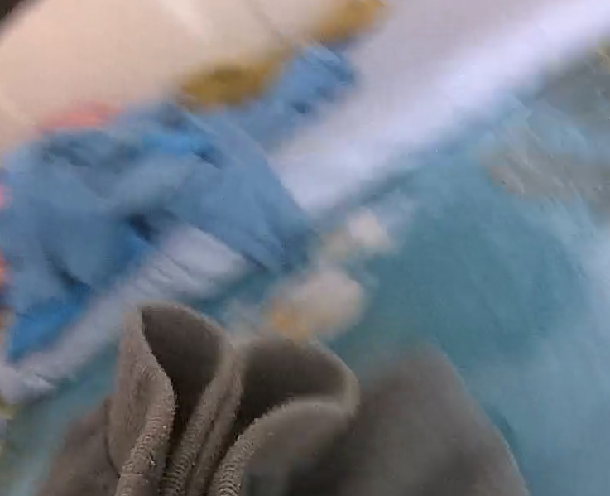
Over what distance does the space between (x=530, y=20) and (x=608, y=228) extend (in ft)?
0.905

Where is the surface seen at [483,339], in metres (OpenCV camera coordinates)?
(0.091, 0.043, 0.304)

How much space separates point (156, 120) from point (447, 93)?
36.3 cm

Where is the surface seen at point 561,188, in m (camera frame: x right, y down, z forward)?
(0.161, -0.043, 0.366)

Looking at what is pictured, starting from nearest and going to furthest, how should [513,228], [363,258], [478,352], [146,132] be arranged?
[478,352] < [513,228] < [363,258] < [146,132]

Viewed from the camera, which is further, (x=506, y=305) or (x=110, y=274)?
(x=110, y=274)

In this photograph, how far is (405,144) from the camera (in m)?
0.524

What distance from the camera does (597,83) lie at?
17.41 inches

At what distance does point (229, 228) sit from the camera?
539mm

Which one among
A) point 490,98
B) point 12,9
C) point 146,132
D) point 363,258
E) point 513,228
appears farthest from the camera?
point 12,9

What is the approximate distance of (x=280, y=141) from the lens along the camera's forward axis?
62.3cm

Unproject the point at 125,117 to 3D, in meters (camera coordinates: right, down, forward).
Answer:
(-0.196, -0.152, 0.677)

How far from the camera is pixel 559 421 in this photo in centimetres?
23.4

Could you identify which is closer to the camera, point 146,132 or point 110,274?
point 110,274

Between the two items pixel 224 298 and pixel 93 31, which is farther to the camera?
pixel 93 31

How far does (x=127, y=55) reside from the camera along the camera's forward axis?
70.79 inches

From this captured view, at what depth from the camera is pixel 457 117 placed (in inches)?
20.30

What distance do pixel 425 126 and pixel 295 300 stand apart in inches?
7.52

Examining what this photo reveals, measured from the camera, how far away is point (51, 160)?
1.603 feet

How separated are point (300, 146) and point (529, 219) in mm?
265

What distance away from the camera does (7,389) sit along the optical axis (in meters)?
0.603

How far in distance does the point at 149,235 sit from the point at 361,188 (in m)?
0.196

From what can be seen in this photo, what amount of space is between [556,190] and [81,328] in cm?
44.3
